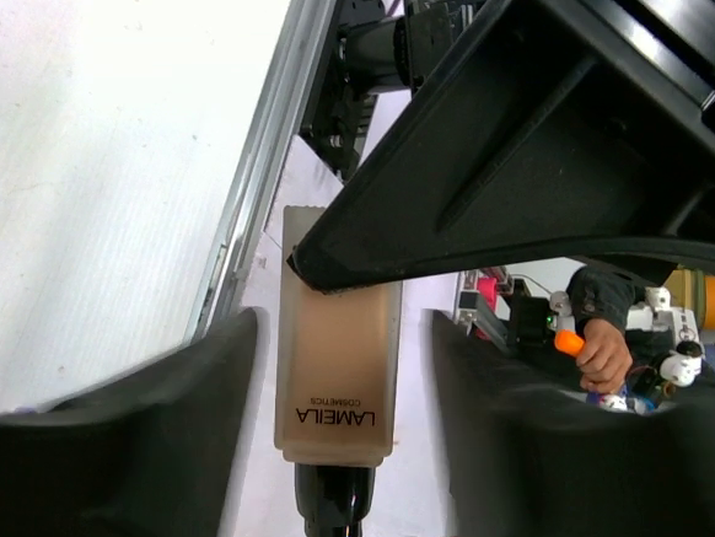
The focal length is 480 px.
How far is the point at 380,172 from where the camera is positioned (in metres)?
0.112

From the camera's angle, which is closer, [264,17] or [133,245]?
[133,245]

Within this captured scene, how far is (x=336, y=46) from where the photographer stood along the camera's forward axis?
42.3 centimetres

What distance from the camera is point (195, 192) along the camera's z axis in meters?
0.308

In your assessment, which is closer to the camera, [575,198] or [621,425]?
[621,425]

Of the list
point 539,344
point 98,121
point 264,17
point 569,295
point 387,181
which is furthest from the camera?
point 539,344

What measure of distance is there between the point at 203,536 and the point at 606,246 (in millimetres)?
108

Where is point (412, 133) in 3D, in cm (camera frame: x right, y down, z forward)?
(1.2, -3.1, 10.9)

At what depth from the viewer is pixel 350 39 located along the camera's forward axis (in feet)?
1.387

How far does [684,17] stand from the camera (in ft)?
0.322

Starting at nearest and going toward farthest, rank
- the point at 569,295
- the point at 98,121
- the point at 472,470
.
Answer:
the point at 472,470
the point at 98,121
the point at 569,295

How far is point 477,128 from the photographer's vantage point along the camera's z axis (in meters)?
0.109

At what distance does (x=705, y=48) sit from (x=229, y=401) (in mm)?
132

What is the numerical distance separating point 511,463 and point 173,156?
0.277m

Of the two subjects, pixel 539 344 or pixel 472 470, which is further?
pixel 539 344

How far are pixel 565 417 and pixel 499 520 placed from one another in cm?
2.1

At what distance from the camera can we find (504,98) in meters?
0.108

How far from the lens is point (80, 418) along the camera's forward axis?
0.212ft

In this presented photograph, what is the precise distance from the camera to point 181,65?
29.3cm

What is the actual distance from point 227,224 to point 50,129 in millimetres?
126

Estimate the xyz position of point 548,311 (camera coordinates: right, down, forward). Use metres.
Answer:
(0.413, 0.093, 1.039)

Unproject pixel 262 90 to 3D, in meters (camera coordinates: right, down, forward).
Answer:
(-0.071, -0.133, 0.359)

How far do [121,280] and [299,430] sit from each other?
0.177 metres
